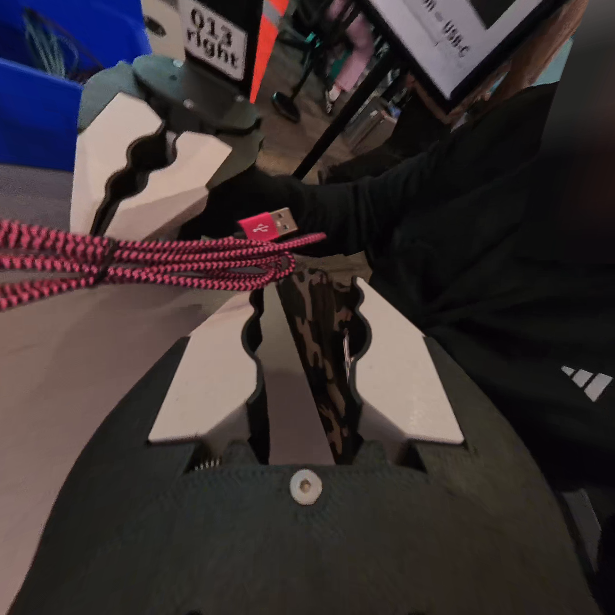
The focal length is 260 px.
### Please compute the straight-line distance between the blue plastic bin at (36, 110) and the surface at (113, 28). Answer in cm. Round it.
22 cm

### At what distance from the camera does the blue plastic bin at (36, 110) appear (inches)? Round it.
8 in

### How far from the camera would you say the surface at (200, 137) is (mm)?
149 mm

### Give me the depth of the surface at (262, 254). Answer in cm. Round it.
11 cm

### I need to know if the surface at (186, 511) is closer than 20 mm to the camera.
No

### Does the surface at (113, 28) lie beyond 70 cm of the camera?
No

